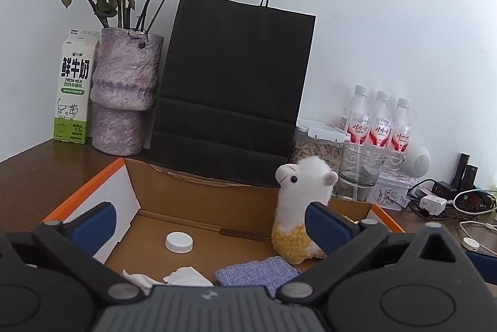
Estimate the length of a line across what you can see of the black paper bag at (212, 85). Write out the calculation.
Actual size ~ 25.0 cm
Edge pixels: (163, 75), (299, 105)
Size in pixels = sqrt((299 - 163)**2 + (105 - 75)**2) = 139 px
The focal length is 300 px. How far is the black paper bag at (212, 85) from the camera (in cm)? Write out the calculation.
Distance = focal length * actual size / size in pixels = 300 * 25.0 / 139 = 54.0 cm
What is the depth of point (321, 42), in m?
0.60
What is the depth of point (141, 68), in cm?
52.6
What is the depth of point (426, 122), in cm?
61.6
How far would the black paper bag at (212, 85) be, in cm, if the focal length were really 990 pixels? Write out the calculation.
Distance = focal length * actual size / size in pixels = 990 * 25.0 / 139 = 178.1 cm
